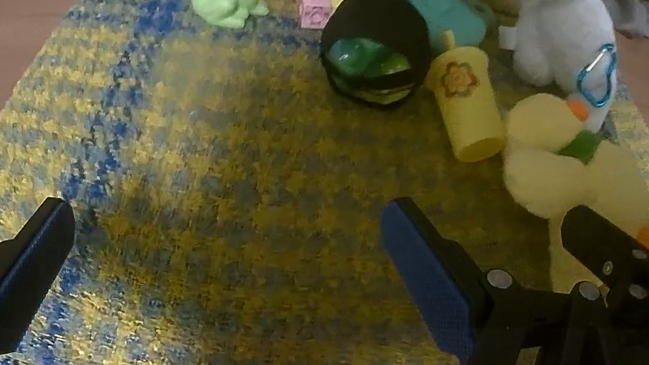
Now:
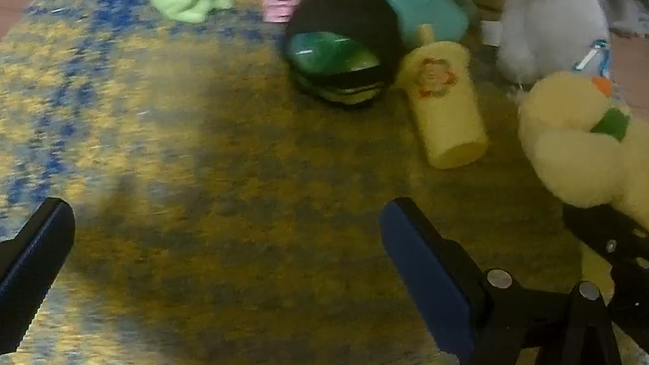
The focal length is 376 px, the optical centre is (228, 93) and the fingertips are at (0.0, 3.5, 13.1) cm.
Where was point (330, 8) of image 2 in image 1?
[364, 17]
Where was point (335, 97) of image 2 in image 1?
[372, 97]
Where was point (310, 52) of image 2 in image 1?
[347, 57]
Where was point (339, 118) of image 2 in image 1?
[374, 117]
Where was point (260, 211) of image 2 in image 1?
[305, 201]
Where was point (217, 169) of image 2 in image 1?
[263, 163]
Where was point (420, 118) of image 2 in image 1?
[446, 116]
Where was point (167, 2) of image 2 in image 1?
[209, 9]
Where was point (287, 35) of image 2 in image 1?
[323, 41]
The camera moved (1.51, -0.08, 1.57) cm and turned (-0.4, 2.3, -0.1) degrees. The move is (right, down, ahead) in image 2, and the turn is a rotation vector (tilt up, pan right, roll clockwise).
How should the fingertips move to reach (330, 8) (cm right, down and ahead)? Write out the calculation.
Match in image 1: (364, 17)
Lens distortion: too large to triangulate
Depth by eye ≈ 15.7 cm
Right of the camera ≈ 4.4 cm
Down from the camera ≈ -3.7 cm
Offset = (right, down, depth) − fingertips = (4.4, -3.7, 15.7) − (0.0, 3.5, 13.1) = (4.4, -7.2, 2.6) cm
Between the fingers? no
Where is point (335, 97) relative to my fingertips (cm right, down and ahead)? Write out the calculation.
Match in image 1: (372, 97)
Lens distortion: too large to triangulate
Depth by eye ≈ 17.4 cm
Right of the camera = (x − centre x) × depth / focal length = (335 − 228) × 17.4 / 376 = 5.0 cm
Down from the camera = (y − centre y) × depth / focal length = (97 − 93) × 17.4 / 376 = 0.2 cm
Offset = (right, down, depth) − fingertips = (5.0, 0.2, 17.4) − (0.0, 3.5, 13.1) = (5.0, -3.3, 4.3) cm
Between the fingers? no
